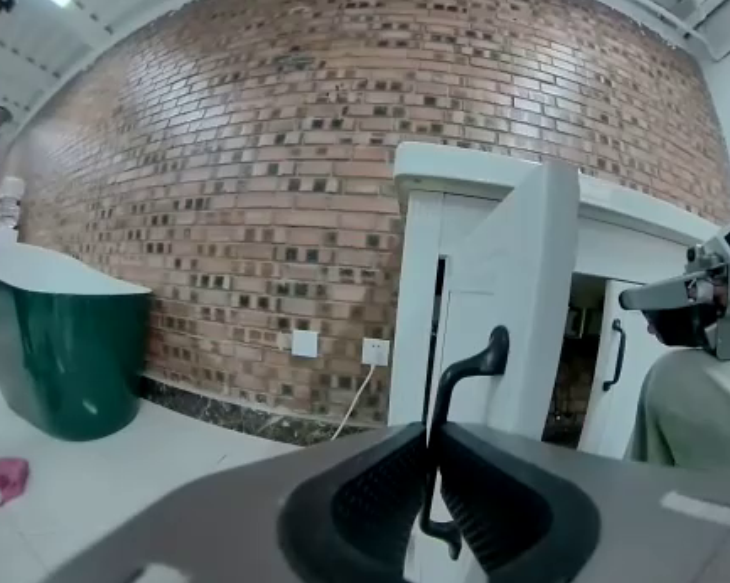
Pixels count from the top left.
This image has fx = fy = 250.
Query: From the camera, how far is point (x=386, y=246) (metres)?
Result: 0.830 m
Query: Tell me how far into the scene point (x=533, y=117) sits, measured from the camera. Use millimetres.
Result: 722 mm
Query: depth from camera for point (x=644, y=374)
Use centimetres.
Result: 26.3 cm
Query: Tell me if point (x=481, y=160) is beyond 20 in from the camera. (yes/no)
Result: no
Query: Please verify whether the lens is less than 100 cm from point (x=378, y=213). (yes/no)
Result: yes
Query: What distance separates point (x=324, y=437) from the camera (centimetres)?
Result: 87.1 cm
